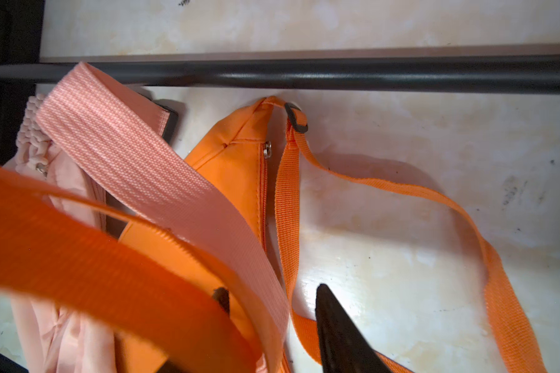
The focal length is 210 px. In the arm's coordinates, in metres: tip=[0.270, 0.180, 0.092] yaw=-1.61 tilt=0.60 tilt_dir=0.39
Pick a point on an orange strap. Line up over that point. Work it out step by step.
Orange strap: at (511, 327)
Spot straight below the gripper: (305, 254)
Error right in the picture ≈ 0.127 m
Error up in the picture ≈ -0.030 m
Picture right, in the arm's axes = (cos(yaw), sin(yaw)) = (cos(-1.61), sin(-1.61)) = (-0.039, -0.999)
Picture up, in the arm's axes = (-sin(yaw), cos(yaw)) = (0.999, -0.039)
Move = error right × picture right + error up × picture up = 0.127 × (-0.039, -0.999) + (-0.030) × (0.999, -0.039) = (-0.035, -0.126) m
Target = tip + move = (0.270, 0.180) + (-0.035, -0.126) = (0.235, 0.054) m
Distance to move = √((-0.035)² + (-0.126)²) = 0.131 m
Lined up to begin with (within 0.02 m)? 0.131 ≥ 0.02, so no
